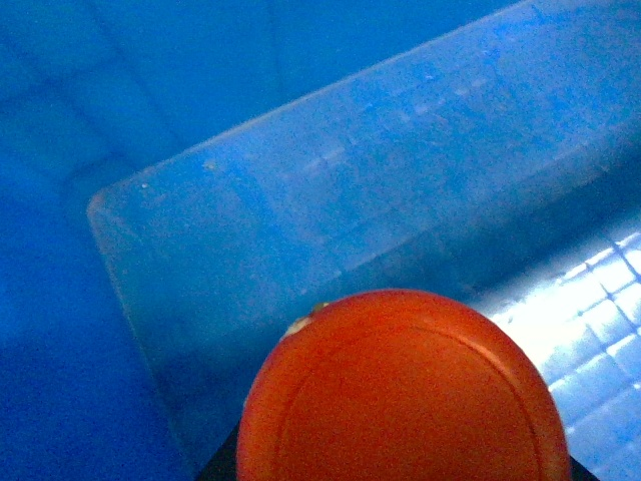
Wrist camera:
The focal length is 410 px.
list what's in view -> A round orange-red object, a blue bin-like surface with a raised edge, and a bright patch crossed by grid lines.
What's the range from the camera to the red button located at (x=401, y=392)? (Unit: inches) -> 2.5
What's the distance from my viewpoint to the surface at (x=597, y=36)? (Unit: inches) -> 10.2
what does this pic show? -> A blurry close-up of a smooth, rounded orange-red object in front of what looks like a blue plastic bin, with a bright gridded area at the right.
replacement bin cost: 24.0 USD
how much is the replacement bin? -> 24.0 USD
